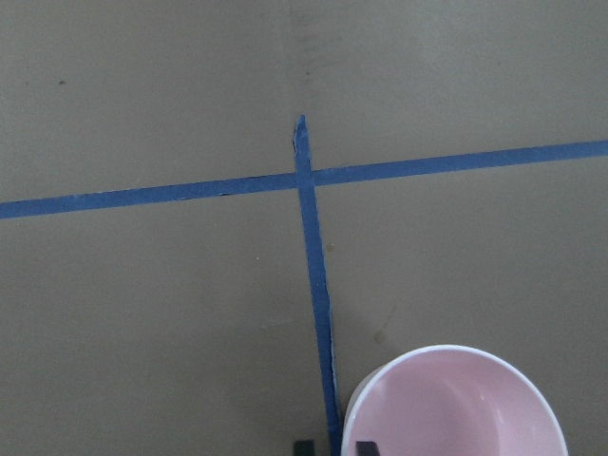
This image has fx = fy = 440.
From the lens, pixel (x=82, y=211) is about 25.8 centimeters away.
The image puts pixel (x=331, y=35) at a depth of 28.8 centimeters.
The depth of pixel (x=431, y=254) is 25.4 centimeters.
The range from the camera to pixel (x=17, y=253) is 25.1 centimeters.
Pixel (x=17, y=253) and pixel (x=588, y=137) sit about 34.8 centimeters from each other.
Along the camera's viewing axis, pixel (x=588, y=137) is 27.4 centimeters out.
